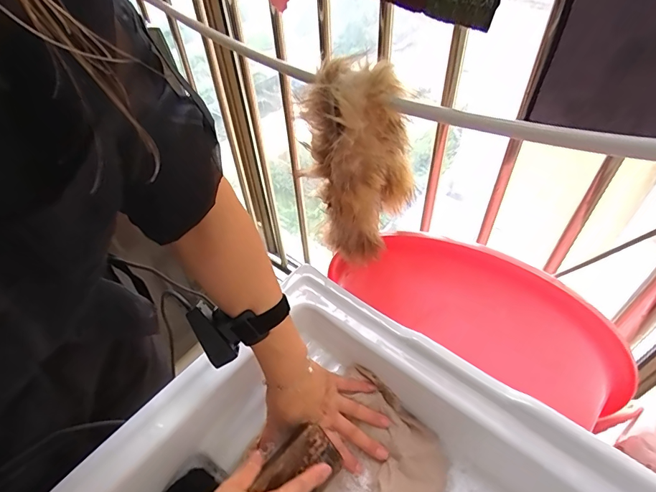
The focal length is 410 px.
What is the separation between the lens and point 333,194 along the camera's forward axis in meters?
0.566

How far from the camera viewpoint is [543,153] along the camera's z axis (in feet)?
2.234

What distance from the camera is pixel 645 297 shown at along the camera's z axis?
0.549 meters

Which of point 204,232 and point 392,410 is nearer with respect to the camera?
point 204,232

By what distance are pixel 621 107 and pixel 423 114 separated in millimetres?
204

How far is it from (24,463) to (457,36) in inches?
25.27

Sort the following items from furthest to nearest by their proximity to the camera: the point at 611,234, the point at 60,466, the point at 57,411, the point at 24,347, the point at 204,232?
1. the point at 611,234
2. the point at 60,466
3. the point at 57,411
4. the point at 204,232
5. the point at 24,347

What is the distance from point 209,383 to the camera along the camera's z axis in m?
0.467

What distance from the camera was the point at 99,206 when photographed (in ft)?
0.827

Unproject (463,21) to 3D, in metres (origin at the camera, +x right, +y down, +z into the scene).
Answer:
(0.151, -0.250, 0.451)

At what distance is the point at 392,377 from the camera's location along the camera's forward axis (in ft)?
1.673

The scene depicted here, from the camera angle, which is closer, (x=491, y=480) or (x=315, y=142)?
(x=491, y=480)

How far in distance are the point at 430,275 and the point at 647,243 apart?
0.336 metres

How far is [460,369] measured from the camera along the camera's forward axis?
0.455m

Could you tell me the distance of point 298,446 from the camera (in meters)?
0.430

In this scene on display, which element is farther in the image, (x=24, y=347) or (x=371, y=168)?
(x=371, y=168)

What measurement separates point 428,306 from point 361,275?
0.124 metres

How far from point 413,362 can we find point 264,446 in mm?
194

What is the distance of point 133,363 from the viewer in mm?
517

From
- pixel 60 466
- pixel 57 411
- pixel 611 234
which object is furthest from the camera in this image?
pixel 611 234

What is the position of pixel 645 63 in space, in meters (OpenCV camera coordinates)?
(0.331, -0.190, 0.422)

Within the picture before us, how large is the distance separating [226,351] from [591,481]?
1.235ft

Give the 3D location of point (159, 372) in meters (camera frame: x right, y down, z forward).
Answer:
(-0.249, 0.187, 0.599)
